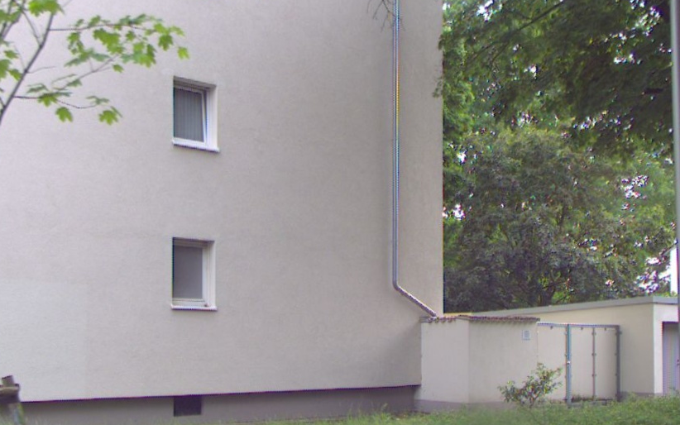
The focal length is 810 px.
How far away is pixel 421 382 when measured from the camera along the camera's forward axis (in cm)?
1738

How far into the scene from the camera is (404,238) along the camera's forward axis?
58.0ft

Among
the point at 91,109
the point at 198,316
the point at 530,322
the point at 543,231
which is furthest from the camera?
the point at 543,231

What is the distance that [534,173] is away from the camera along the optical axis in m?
33.8

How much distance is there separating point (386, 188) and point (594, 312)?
7.03m

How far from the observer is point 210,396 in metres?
14.2

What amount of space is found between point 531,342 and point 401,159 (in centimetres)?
478

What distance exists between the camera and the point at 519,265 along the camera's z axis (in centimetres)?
3026

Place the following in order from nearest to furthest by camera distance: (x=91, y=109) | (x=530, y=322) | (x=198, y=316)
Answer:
1. (x=91, y=109)
2. (x=198, y=316)
3. (x=530, y=322)

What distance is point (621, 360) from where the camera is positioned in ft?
66.1

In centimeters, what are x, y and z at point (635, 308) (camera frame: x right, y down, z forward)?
(703, 223, 2008)

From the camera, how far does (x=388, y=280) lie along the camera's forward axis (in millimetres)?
17220

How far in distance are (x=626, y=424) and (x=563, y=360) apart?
1080 centimetres

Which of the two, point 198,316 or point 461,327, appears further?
point 461,327

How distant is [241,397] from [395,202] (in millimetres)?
5435

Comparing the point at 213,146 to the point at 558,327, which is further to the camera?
the point at 558,327

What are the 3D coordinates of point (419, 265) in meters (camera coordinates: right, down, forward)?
(1.69, 1.14, 17.96)

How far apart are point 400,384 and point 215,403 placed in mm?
4802

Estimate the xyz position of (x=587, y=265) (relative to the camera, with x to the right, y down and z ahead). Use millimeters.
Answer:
(8204, 1738, 28009)

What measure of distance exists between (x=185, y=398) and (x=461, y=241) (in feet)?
77.8

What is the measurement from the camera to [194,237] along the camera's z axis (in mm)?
14392

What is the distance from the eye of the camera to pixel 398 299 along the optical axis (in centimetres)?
1736

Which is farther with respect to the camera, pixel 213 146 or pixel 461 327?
pixel 461 327
